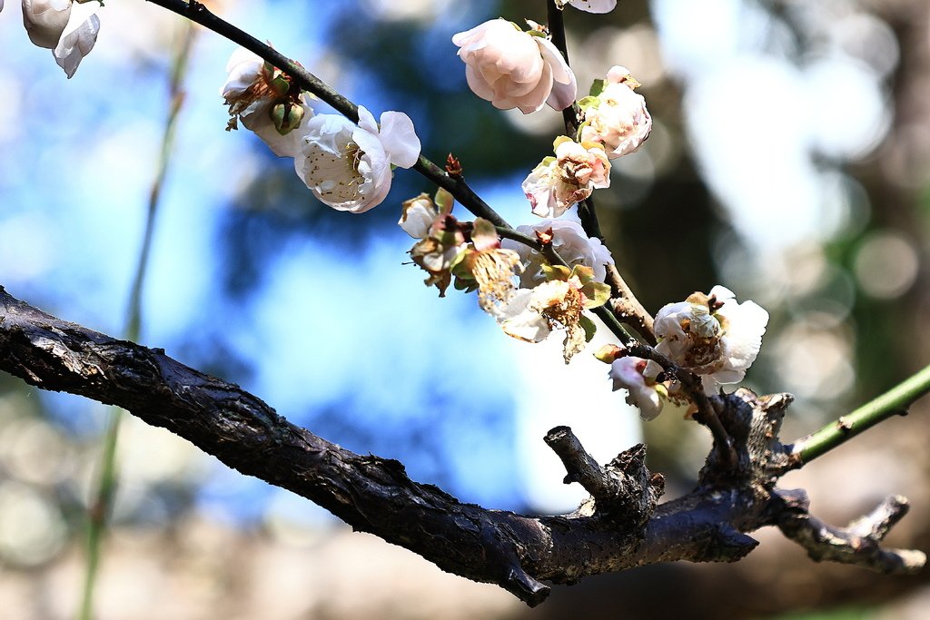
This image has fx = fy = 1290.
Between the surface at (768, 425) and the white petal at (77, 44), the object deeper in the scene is the surface at (768, 425).
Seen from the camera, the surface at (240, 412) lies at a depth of 0.25 m.
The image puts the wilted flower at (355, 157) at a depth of 0.27 m.
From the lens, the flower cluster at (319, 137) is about 0.27 m away.
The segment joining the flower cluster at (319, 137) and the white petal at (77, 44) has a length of 0.05 m.
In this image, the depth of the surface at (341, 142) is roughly 0.27 m.
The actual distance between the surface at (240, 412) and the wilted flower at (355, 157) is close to 0.06 m.
